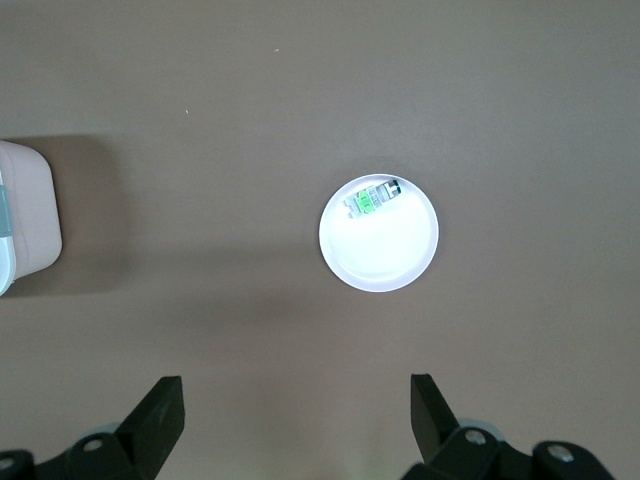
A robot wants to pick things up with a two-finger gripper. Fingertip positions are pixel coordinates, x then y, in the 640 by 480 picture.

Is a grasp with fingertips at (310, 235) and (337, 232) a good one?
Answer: Yes

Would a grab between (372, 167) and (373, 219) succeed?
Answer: Yes

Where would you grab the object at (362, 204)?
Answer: [[408, 204], [425, 187]]

